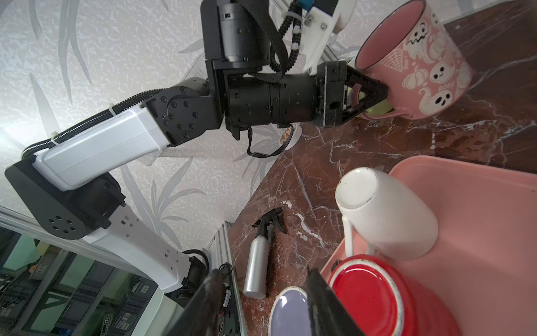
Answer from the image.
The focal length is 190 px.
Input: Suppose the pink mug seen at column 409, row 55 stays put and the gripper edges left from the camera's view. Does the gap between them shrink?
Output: No
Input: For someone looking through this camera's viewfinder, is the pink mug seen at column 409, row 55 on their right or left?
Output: Right
